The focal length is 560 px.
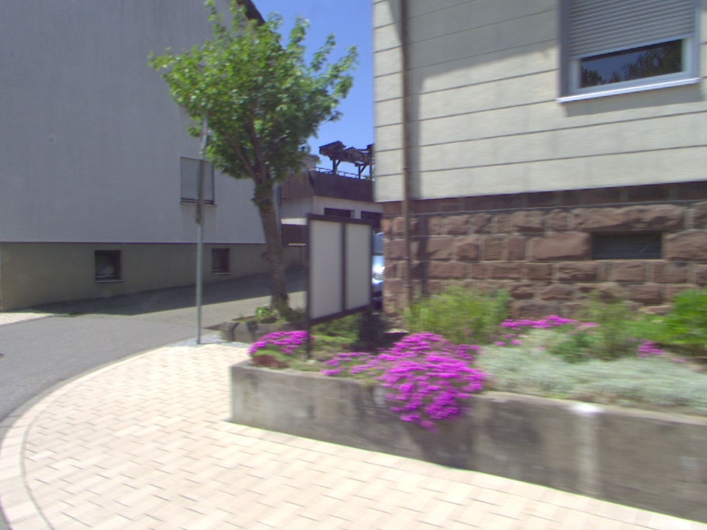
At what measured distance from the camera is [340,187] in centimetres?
2668

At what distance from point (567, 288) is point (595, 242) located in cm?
53

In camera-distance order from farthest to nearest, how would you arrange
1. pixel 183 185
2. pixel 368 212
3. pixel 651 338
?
pixel 368 212, pixel 183 185, pixel 651 338

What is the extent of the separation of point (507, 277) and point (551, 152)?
1311 millimetres

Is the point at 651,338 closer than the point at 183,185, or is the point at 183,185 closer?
the point at 651,338

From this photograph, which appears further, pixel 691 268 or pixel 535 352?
pixel 691 268

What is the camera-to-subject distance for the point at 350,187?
27.4m

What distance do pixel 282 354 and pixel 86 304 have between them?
1045cm

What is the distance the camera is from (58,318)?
38.6ft

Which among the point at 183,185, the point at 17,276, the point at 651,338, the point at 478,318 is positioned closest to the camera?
the point at 651,338

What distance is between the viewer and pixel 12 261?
12.7 m

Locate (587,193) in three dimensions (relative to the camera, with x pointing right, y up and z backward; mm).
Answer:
(2256, 668, -5374)

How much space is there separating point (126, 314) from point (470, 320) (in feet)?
29.6

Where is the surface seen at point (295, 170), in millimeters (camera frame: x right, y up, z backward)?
(-905, 1445, -8950)

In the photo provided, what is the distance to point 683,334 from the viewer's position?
4.10m

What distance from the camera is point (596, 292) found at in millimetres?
4427

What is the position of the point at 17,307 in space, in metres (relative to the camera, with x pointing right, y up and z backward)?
(-7.55, -0.93, -12.83)

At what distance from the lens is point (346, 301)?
17.6 feet

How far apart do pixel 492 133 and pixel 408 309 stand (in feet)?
6.66

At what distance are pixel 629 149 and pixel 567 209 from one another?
2.48ft

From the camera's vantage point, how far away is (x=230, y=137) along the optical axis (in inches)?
325

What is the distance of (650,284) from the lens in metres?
5.15
